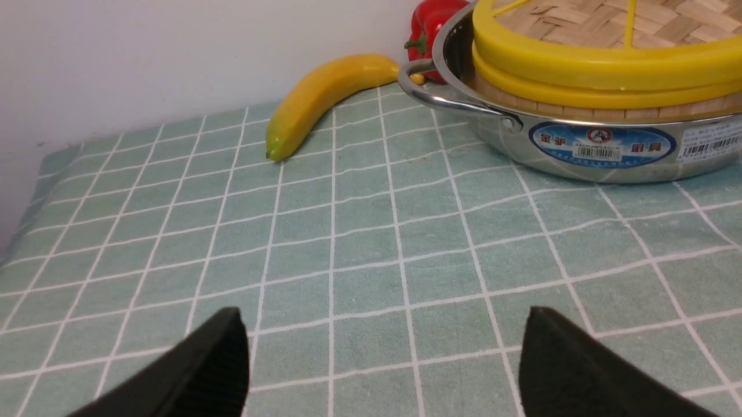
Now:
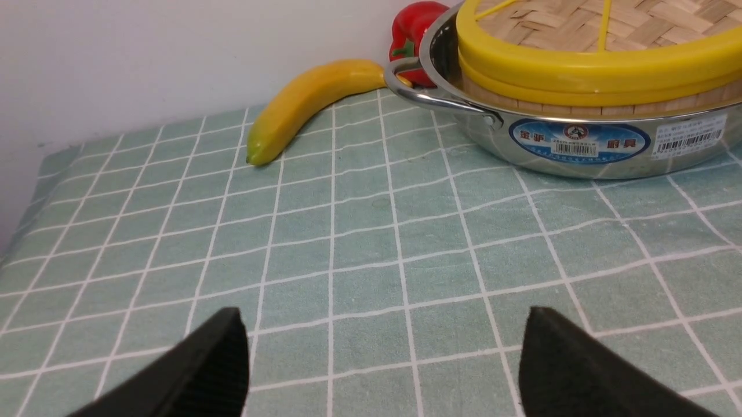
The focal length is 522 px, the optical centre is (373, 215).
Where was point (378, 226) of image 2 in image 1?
[379, 225]
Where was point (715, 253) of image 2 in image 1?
[717, 253]
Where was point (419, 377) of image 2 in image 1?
[421, 377]
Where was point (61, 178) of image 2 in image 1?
[60, 178]
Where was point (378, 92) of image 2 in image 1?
[378, 92]
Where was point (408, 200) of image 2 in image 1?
[409, 200]
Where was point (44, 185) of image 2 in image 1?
[43, 185]
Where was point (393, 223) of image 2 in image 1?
[393, 223]
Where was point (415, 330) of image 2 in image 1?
[416, 330]
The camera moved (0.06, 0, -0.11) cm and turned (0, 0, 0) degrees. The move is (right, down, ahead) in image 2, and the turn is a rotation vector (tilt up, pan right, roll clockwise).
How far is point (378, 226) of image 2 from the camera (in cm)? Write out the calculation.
Same point in image 1: (379, 225)
Lens distortion: small
Corrected for the turn = (379, 225) rotated by (0, 0, 0) degrees = (379, 225)
Parallax in x = 379 − 378 = 1 px, too small to triangulate
Estimated depth ≈ 36.5 cm
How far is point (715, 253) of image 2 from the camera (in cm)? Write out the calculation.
Same point in image 1: (717, 253)
Lens distortion: small
Corrected for the turn = (717, 253) rotated by (0, 0, 0) degrees = (717, 253)
Parallax in x = 717 − 715 = 2 px, too small to triangulate
Estimated depth ≈ 29.0 cm
